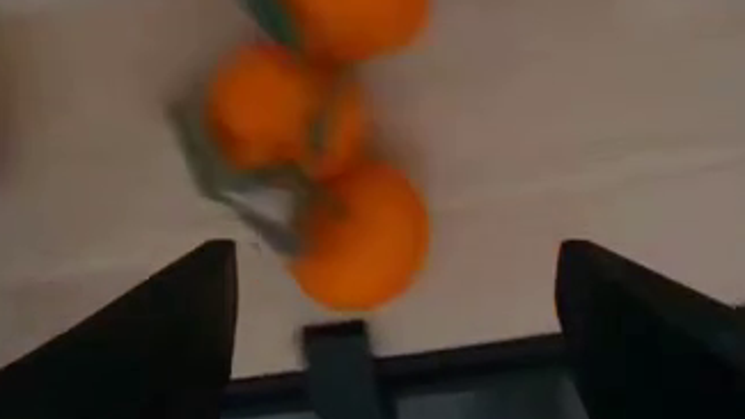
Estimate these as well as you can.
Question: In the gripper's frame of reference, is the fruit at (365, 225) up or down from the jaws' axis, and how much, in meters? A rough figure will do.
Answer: down: 0.04

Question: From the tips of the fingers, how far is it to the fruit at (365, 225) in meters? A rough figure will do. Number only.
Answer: 0.10

